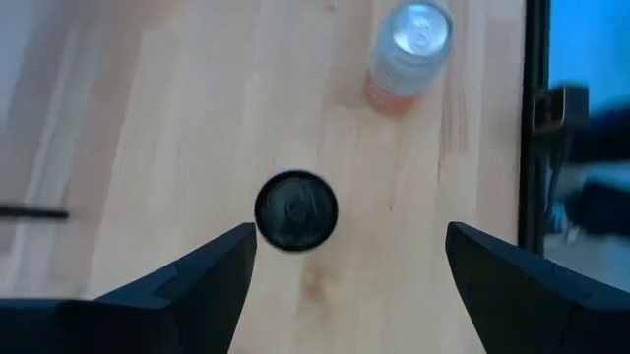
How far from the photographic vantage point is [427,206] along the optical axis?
360 millimetres

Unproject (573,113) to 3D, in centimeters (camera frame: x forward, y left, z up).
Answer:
(31.7, -25.7, 6.7)

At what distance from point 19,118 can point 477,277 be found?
50.7 centimetres

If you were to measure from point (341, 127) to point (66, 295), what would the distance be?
36.1 centimetres

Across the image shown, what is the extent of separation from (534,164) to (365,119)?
0.653ft

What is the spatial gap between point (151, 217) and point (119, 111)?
0.135 metres

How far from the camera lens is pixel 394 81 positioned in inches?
11.58

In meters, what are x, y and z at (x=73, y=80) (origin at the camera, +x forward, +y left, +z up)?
(0.384, 0.298, 0.122)

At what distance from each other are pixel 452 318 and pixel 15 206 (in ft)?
1.673

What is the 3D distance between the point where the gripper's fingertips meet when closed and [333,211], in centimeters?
10.0

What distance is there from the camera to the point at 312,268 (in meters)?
0.352

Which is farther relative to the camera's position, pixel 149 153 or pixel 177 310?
pixel 149 153

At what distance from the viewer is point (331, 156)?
1.209ft

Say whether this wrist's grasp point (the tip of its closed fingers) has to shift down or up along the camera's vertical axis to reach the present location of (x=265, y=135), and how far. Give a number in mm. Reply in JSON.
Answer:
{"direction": "up", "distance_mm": 72}

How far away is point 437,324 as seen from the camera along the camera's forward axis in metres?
0.343

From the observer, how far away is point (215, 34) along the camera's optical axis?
0.391 m

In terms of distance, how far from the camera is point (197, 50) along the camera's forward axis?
15.27 inches

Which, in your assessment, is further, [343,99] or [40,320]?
[343,99]

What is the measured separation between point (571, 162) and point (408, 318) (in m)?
0.251

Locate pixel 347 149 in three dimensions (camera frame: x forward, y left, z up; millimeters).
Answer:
(369, -35, 35)

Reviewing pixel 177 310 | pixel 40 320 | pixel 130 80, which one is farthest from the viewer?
pixel 130 80

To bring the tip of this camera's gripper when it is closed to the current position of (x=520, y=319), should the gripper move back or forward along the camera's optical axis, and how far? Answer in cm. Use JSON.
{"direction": "back", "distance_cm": 3.9}

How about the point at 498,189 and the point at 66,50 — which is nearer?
the point at 498,189

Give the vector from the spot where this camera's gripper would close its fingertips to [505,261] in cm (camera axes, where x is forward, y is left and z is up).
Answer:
(-3.5, -3.4, 0.0)

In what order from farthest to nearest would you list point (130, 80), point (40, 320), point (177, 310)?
point (130, 80) → point (177, 310) → point (40, 320)

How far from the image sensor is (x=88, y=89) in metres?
0.382

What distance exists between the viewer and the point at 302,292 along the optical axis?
1.143 ft
